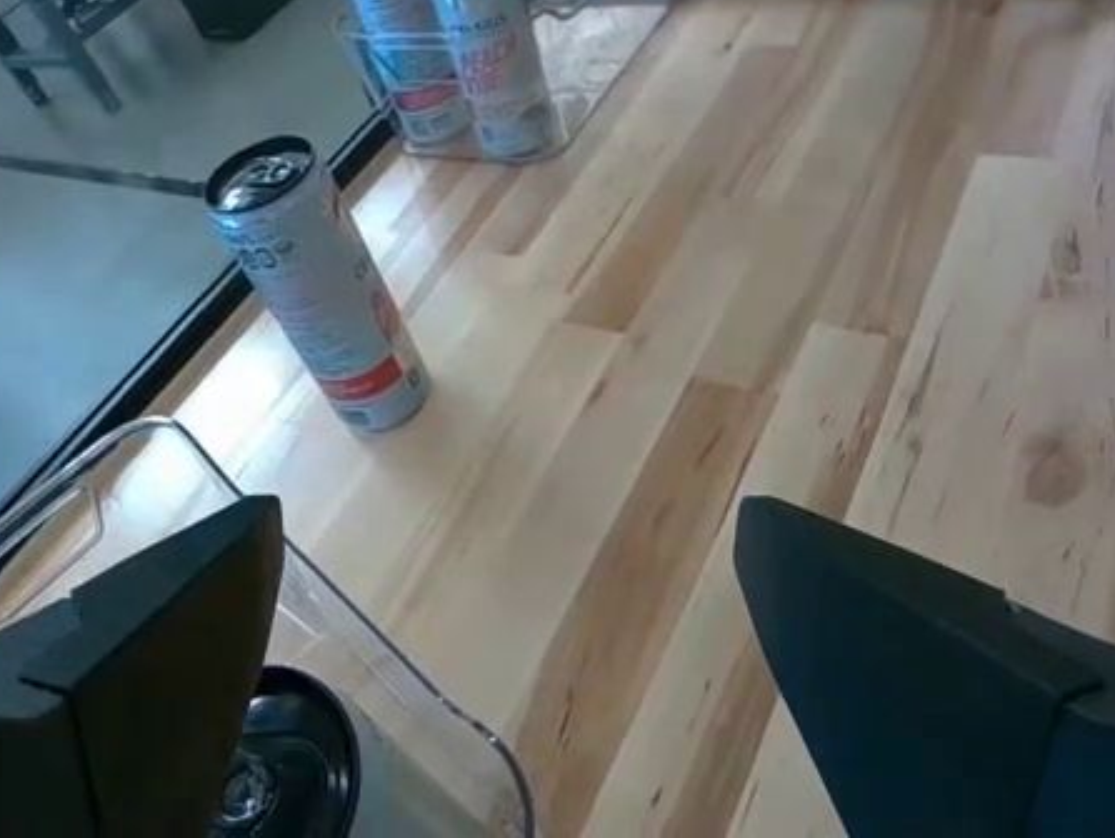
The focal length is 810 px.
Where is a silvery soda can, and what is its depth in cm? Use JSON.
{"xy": [283, 223], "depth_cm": 35.0}
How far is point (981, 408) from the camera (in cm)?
34.6
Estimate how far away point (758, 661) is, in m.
0.308
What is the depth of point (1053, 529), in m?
0.305
